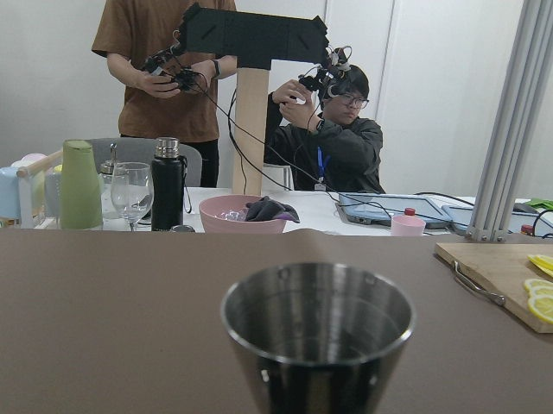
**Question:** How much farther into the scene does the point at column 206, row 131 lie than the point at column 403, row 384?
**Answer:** 126.7 centimeters behind.

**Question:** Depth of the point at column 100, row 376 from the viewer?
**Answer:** About 35.6 centimeters.

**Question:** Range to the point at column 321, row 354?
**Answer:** I'd estimate 19.2 centimeters.

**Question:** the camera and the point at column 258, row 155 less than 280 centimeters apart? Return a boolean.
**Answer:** true

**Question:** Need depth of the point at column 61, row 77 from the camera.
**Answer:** That's 234.2 centimeters.

